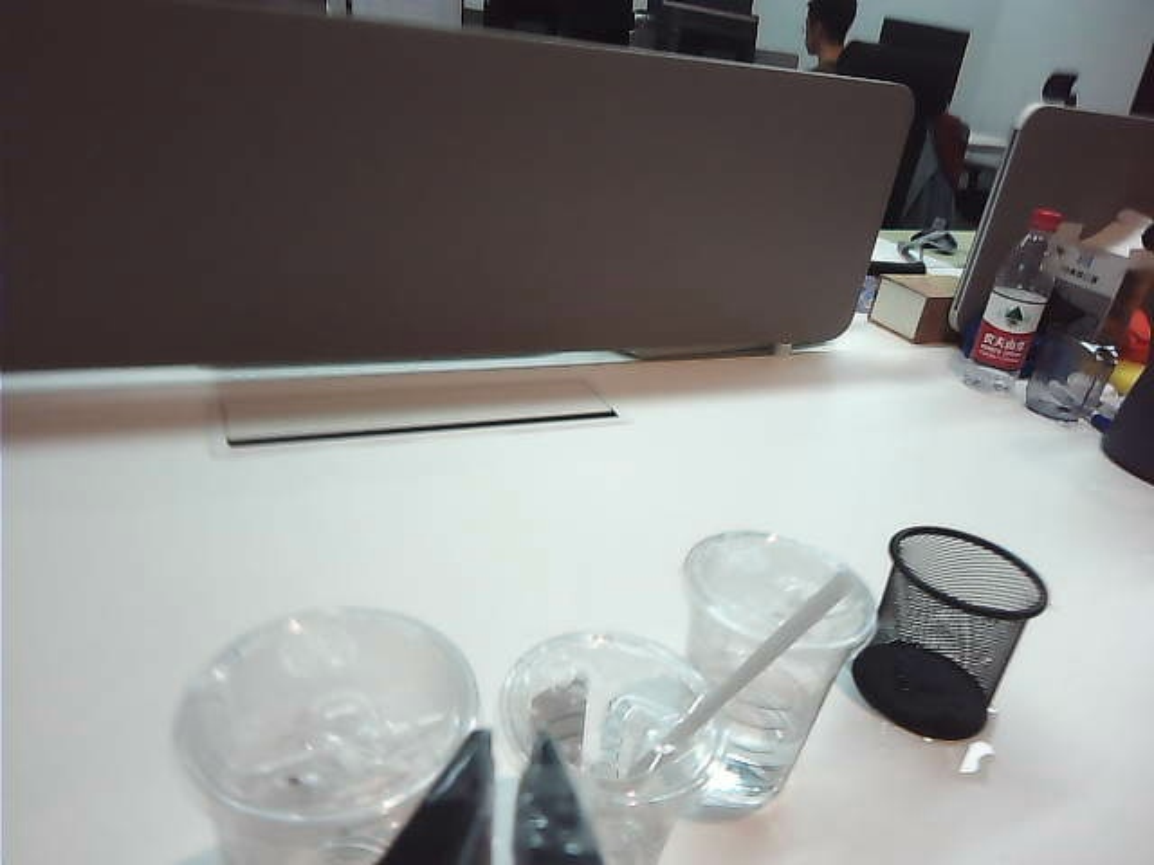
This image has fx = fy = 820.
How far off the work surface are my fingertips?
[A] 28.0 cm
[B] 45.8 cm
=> A
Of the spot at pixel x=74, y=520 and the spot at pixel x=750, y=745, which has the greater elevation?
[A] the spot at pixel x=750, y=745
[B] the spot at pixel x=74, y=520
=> A
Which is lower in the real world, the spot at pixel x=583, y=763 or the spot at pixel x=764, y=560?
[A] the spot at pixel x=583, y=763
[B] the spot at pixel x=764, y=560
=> A
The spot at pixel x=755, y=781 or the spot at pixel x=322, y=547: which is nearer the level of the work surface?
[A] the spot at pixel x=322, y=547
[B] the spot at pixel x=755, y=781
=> A
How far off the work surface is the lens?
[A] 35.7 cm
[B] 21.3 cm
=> A
